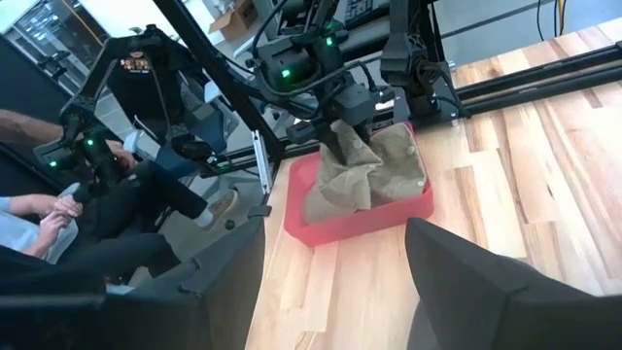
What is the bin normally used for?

Holding or storing items

Estimate the real-world distance between the point at (319,286) and the tray at pixel (360,219).

13.1 centimetres

Need depth of the point at (319,286) from the camera.

52.4 centimetres

Could you work out the distance between the point at (303,159) and the point at (120,258)?

87.8 centimetres

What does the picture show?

A black robot arm reaches into a reddish-pink bin holding a tan cloth on a wooden table, with more robot arms and seated people to the left.

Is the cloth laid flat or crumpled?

The cloth is crumpled.

Find the distance between the tray at pixel (360,219) and the camera.

51.3 centimetres

